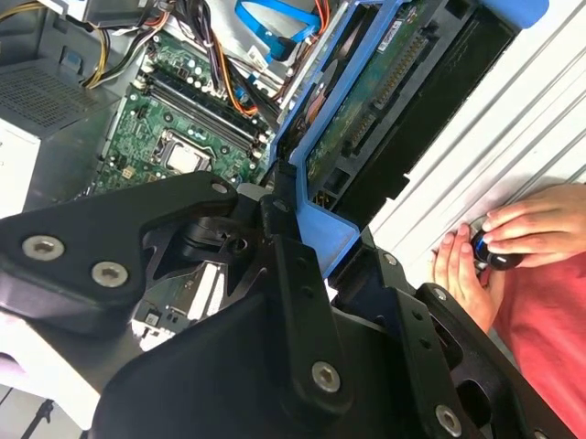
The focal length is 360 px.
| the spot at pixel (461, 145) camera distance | 0.449m |
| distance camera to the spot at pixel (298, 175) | 0.146m |
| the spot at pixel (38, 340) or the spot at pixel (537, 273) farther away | The spot at pixel (537, 273) |
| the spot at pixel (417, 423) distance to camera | 0.067m |
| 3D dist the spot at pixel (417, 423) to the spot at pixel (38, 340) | 0.071m |
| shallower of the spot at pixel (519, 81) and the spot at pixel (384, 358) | The spot at pixel (384, 358) |
